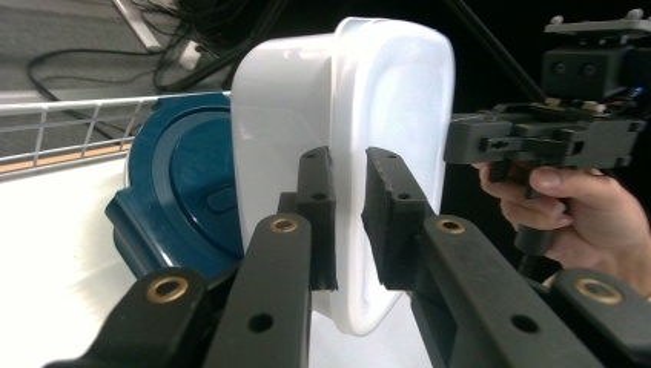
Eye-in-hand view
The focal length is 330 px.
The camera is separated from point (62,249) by 0.19 metres.
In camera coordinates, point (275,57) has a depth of 0.14 metres.
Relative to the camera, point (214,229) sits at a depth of 0.17 metres.
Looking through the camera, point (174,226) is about 0.16 metres away.
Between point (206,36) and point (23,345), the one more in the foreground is point (23,345).
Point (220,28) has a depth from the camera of 1.55 metres.
